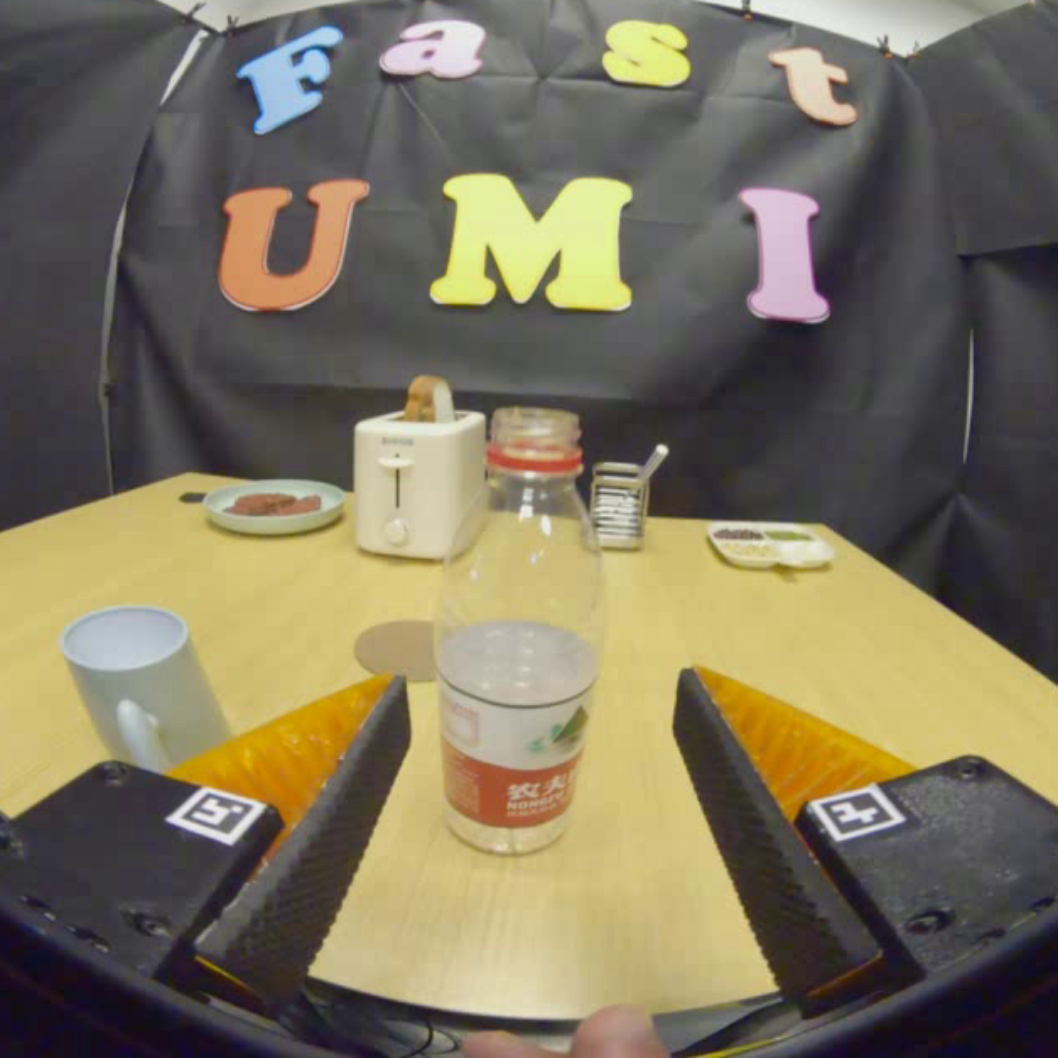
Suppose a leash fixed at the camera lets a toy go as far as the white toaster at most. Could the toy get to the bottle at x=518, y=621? Yes
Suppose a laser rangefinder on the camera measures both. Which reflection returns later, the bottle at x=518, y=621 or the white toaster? The white toaster
